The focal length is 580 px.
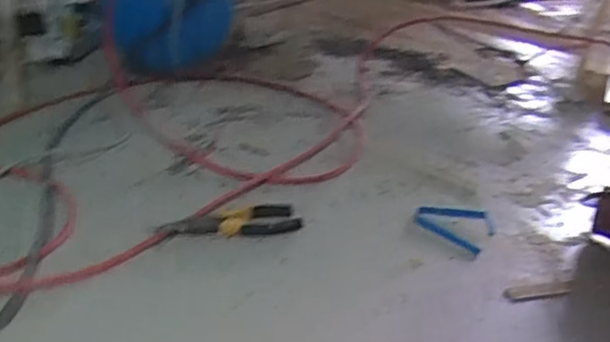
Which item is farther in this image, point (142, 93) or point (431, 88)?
point (431, 88)

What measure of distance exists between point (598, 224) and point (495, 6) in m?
1.319

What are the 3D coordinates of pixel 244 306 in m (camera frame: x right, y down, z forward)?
(-0.067, 0.149, 0.633)

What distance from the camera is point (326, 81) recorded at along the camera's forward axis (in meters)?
1.258

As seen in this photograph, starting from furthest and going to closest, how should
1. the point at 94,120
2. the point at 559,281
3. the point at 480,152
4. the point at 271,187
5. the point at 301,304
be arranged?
the point at 480,152, the point at 94,120, the point at 271,187, the point at 559,281, the point at 301,304

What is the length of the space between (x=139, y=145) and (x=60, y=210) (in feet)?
0.583

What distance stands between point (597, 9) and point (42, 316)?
4.264 feet

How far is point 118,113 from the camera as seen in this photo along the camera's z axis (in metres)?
0.982

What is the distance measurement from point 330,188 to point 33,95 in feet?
1.912

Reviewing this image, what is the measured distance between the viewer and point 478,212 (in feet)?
2.820

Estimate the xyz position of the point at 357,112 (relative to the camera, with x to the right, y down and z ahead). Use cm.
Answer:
(9.9, -11.2, 111.1)

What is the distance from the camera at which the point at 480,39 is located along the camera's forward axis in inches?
66.77

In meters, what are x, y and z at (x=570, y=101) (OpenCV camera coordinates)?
(0.559, -0.148, 1.273)

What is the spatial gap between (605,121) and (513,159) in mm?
319

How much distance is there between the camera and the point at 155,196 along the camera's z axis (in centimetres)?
80.7

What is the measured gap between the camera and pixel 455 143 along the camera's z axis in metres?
1.066

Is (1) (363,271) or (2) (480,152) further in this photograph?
(2) (480,152)

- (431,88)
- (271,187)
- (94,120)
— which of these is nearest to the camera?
(271,187)

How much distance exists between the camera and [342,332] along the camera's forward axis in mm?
626

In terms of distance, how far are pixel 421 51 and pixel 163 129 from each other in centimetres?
81.3

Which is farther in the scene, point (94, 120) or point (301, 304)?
point (94, 120)

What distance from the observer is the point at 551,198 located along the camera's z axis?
93.5cm

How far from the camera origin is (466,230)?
820mm
